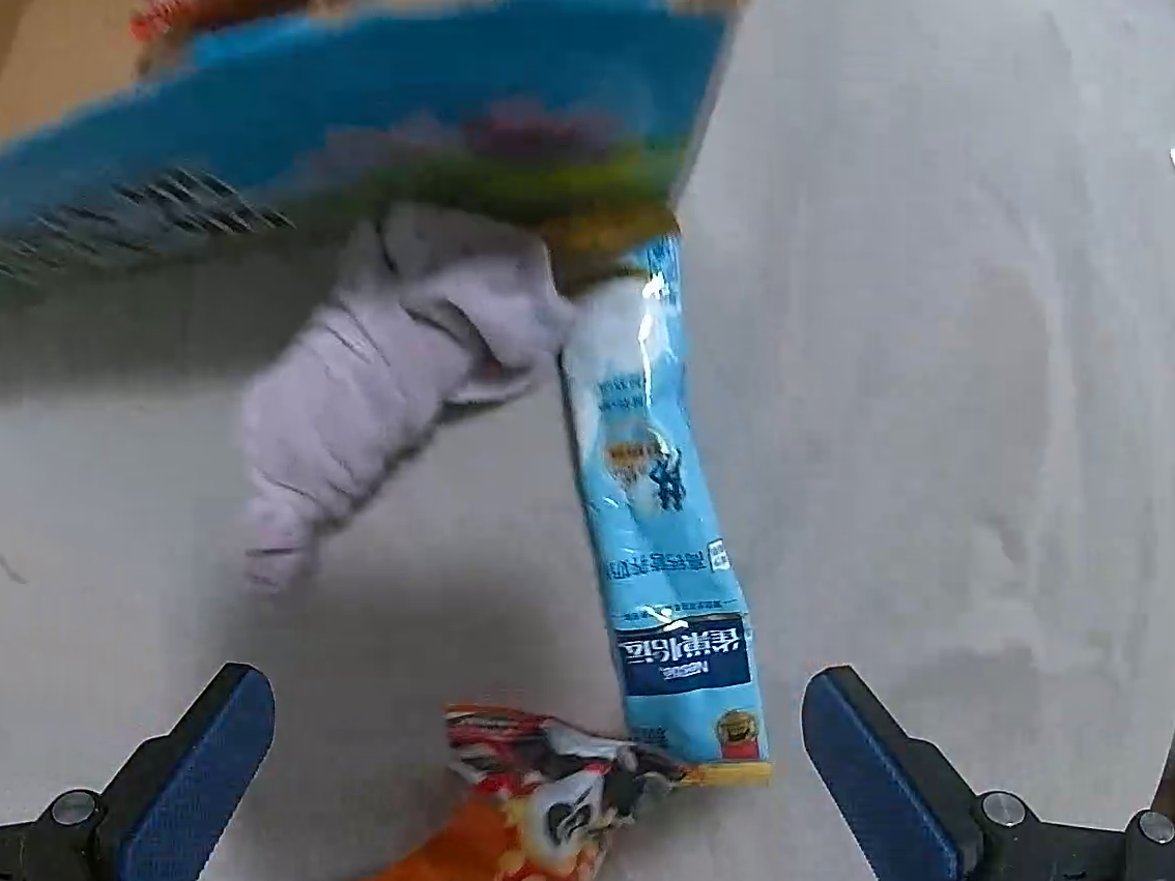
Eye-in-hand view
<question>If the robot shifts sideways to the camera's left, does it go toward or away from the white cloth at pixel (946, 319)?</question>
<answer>Away from</answer>
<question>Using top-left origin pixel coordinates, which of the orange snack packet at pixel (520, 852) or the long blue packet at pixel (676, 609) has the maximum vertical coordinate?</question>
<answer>The orange snack packet</answer>
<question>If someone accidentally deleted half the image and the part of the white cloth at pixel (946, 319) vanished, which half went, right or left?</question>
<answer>Right</answer>
